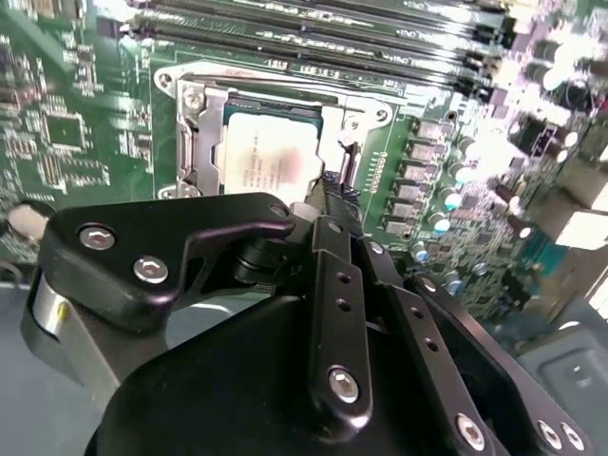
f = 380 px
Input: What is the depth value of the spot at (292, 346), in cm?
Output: 7.5
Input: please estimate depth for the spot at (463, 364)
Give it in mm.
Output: 99
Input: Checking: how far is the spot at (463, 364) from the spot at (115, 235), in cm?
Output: 9.0
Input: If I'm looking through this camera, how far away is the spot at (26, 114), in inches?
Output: 6.4
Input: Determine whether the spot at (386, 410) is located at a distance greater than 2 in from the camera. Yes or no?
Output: Yes
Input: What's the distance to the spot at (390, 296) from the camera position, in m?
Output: 0.096
